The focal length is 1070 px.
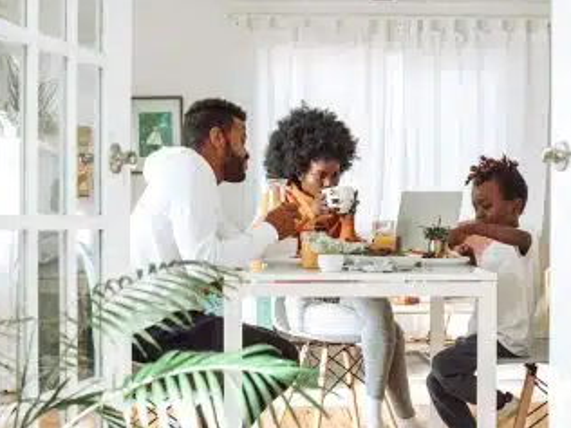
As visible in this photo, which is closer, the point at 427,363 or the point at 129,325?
the point at 129,325

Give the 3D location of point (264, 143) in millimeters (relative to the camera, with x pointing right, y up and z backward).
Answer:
(-138, 470, -7141)

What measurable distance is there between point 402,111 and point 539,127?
0.94m

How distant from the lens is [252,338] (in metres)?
3.47

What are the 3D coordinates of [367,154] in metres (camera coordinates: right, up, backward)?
(0.55, 0.40, -7.14)

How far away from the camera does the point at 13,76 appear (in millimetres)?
1934

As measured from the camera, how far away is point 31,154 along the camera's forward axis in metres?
2.01

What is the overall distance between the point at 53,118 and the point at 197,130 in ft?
4.88

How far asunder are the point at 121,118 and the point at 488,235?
1875 millimetres

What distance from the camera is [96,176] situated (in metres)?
2.23

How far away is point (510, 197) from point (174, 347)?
1.39m

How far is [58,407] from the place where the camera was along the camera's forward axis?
151 cm

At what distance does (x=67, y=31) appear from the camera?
2113 millimetres

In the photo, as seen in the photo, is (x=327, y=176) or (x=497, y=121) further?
(x=497, y=121)

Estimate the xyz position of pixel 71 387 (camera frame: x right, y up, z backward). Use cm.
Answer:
(-42, -34, -215)

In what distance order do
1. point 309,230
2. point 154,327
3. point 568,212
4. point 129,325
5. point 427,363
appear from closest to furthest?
point 129,325
point 568,212
point 154,327
point 309,230
point 427,363

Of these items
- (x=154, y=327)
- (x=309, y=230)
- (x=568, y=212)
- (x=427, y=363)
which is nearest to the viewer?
(x=568, y=212)

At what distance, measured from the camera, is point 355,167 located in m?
7.14

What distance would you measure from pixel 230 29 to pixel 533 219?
7.80ft

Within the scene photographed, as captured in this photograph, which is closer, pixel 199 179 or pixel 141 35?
pixel 199 179

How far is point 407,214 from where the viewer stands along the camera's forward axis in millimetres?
4778

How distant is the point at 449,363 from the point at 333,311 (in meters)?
0.56

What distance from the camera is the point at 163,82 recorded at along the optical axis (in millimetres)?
7102
